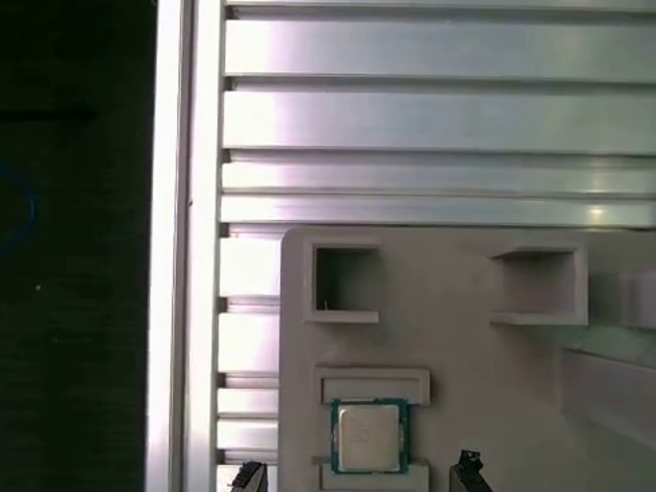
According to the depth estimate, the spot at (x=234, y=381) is 28 cm from the camera.
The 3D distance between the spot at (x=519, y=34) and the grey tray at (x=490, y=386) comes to 19 cm.
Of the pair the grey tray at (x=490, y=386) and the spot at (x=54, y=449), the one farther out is the spot at (x=54, y=449).
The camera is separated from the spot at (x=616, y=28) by 29 cm.
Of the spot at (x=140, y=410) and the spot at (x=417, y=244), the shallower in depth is the spot at (x=417, y=244).
